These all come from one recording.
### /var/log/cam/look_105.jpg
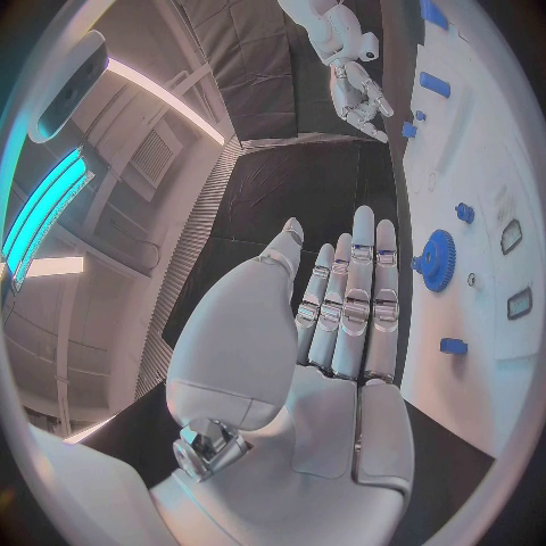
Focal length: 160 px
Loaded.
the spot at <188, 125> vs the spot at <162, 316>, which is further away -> the spot at <188, 125>
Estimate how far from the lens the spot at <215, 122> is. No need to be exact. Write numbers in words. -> one hundred ninety-three centimetres
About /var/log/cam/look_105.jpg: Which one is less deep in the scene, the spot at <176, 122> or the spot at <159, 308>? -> the spot at <159, 308>
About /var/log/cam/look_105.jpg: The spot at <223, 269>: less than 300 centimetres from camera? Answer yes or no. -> yes
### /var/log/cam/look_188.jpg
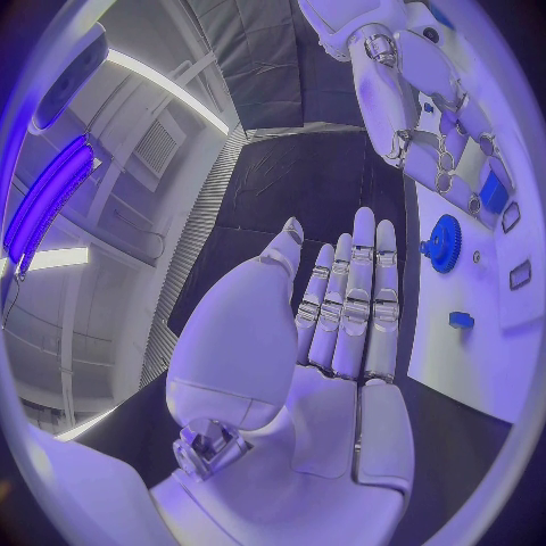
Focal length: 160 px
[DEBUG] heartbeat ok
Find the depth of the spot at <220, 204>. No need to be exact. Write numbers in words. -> one hundred thirty-two centimetres
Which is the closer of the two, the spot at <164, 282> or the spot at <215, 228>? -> the spot at <215, 228>
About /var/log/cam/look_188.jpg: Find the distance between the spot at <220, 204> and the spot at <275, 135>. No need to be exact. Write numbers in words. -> seventy-two centimetres
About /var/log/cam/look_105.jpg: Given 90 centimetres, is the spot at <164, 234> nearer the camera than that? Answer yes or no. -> no
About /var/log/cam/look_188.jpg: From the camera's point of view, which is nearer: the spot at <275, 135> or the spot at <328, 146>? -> the spot at <328, 146>
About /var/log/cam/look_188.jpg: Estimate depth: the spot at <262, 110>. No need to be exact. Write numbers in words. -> one hundred seven centimetres
